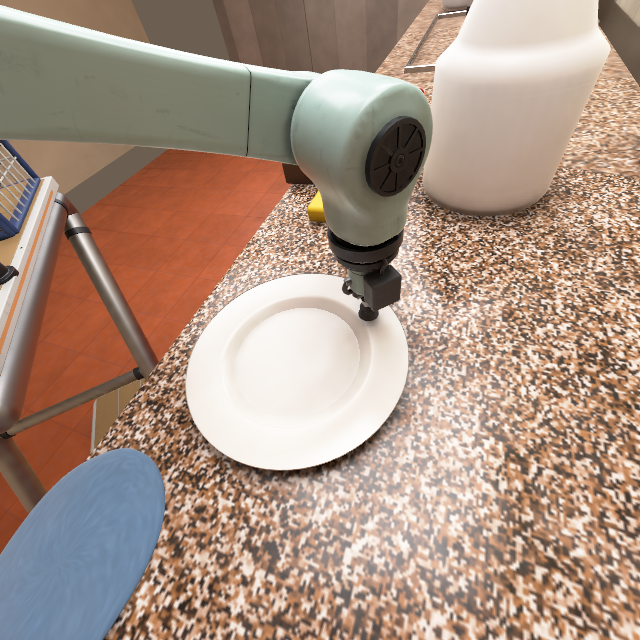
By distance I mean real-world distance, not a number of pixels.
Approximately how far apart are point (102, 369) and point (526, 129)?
6.333 ft

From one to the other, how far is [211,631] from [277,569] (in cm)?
6.0

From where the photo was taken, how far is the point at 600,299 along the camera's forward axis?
0.361 meters

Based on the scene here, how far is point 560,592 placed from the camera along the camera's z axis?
0.217m

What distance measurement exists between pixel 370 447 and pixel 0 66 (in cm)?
35.2

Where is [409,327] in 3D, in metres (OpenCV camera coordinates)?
(0.110, 0.009, 0.377)

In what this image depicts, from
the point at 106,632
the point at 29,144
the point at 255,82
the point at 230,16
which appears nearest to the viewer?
the point at 255,82

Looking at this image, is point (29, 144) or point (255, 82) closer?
point (255, 82)

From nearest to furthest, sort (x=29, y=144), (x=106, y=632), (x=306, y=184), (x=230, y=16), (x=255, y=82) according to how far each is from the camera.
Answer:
(x=255, y=82)
(x=106, y=632)
(x=306, y=184)
(x=29, y=144)
(x=230, y=16)

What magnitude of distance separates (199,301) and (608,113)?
180.3cm

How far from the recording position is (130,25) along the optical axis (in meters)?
3.432

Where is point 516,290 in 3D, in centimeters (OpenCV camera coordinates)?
(24.9, -3.7, 38.7)

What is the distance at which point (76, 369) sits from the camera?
5.373 feet

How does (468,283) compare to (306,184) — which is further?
(306,184)

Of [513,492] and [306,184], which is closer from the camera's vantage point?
[513,492]

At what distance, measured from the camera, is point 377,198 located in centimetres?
21.7

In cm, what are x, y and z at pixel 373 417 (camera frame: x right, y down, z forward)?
(5.2, 9.5, 29.7)

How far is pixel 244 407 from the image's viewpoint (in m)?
0.331

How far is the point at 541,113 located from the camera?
370 mm

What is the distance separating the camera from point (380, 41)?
9.152ft

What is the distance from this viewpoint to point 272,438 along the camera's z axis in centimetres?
30.0

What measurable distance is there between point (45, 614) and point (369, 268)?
15.14 inches

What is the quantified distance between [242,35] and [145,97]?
409.5 centimetres
